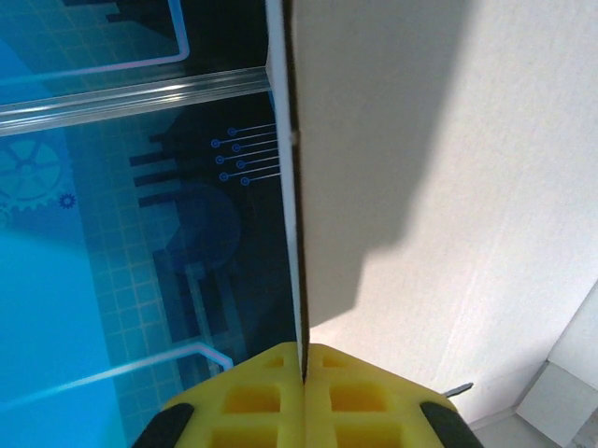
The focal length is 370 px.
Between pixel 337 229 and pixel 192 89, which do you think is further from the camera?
pixel 192 89

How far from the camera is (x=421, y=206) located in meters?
0.101

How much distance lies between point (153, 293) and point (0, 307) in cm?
25.6

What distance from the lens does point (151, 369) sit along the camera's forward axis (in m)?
0.652

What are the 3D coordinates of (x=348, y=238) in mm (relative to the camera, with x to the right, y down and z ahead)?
(12, 3, 95)

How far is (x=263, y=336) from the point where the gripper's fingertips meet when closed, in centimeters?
62.9

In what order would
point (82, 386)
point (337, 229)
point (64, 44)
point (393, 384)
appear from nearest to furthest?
point (393, 384), point (337, 229), point (64, 44), point (82, 386)

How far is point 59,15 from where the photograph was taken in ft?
1.722

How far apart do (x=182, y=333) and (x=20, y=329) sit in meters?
0.276

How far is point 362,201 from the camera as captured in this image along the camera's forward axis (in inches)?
3.56

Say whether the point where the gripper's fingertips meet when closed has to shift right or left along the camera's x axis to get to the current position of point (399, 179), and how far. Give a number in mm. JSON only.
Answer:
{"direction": "right", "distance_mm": 24}

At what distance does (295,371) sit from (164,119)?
0.766m

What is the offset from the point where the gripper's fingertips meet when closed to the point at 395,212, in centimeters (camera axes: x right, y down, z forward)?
(2.4, -3.9, 0.5)

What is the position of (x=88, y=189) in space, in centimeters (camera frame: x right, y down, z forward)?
(-40.5, -7.2, 69.3)

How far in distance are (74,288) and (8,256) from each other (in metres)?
0.129

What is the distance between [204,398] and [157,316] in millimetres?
666

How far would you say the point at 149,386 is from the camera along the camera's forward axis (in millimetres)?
645

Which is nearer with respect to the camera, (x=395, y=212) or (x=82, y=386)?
(x=395, y=212)

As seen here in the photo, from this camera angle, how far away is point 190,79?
2.416 ft

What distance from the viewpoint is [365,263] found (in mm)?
105

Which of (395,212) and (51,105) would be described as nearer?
(395,212)

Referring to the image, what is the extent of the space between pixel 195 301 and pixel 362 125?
663mm

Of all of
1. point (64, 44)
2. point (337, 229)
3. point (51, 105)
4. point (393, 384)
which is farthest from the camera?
point (51, 105)

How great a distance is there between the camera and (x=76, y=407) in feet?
2.037

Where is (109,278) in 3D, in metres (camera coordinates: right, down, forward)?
(-0.351, 0.094, 0.669)

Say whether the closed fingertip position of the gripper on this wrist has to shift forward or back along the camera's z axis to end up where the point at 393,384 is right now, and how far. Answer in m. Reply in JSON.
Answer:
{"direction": "back", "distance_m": 0.024}

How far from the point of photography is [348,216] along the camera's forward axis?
91 millimetres
